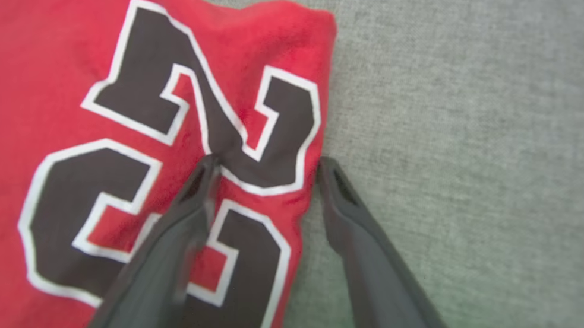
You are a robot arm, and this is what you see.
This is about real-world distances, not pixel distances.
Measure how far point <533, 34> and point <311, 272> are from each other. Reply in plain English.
It's about 0.11 m.

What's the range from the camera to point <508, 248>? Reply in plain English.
Maybe 0.09 m.

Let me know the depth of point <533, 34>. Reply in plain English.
Estimated at 0.10 m.

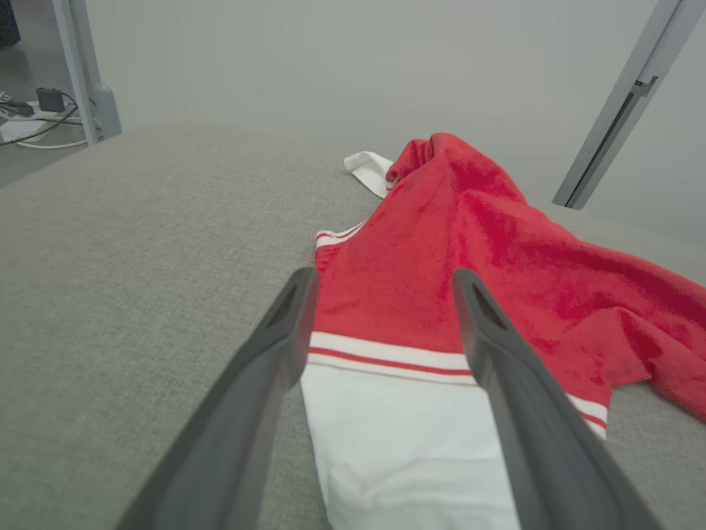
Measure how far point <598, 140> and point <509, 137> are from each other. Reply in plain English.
It's about 0.16 m.

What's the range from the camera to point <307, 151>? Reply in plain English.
Maybe 0.41 m.

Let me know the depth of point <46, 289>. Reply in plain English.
Estimated at 0.22 m.

